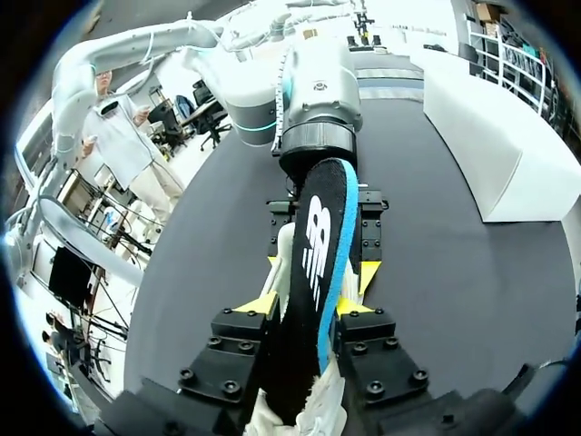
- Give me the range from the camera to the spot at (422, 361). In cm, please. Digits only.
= 13
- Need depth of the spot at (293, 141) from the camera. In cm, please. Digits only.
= 14
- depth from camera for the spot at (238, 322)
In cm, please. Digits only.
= 7
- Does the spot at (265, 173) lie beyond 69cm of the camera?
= No.
